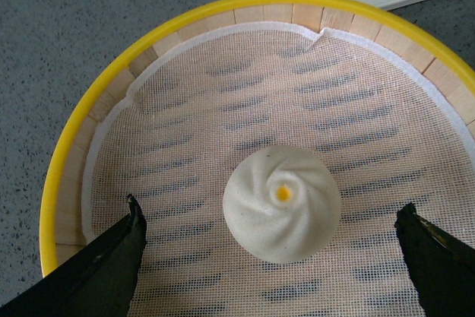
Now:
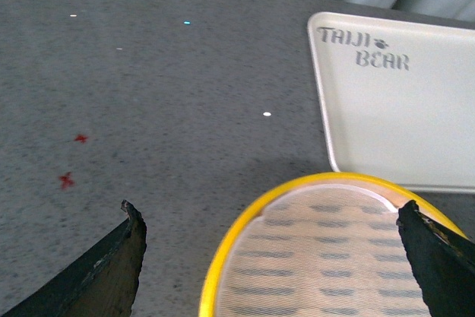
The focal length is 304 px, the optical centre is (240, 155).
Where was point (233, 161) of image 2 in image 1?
hidden
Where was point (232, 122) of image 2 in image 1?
[121, 19]
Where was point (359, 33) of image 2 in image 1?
out of view
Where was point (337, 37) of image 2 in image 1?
out of view
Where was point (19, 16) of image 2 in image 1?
out of view
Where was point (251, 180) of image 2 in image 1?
hidden
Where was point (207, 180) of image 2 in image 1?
hidden
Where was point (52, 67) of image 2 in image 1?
out of view
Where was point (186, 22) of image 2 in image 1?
out of view
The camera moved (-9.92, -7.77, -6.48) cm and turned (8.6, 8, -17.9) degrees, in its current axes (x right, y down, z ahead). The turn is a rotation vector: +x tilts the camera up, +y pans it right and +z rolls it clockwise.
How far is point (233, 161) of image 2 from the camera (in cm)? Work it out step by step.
In image 1: hidden, so can't triangulate
Depth ≈ 31.1 cm
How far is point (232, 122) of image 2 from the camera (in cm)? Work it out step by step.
In image 1: (121, 19)
Lens distortion: small
With the camera's turn undone = (121, 19) rotated by (-8.6, -8, 17.9) degrees = (121, 29)
Shift in x = 121 - 232 = -111 px
Pixels from centre = 121 - 240 = -119 px
Depth = (focal length * move right - pixels from centre * move ahead) / shift = (304 * (-9.92) - (-119) * (-6.48)) / (-111) = (-3015.68 - 771.12) / (-111) = -3786.8 / (-111) = 34.1 cm
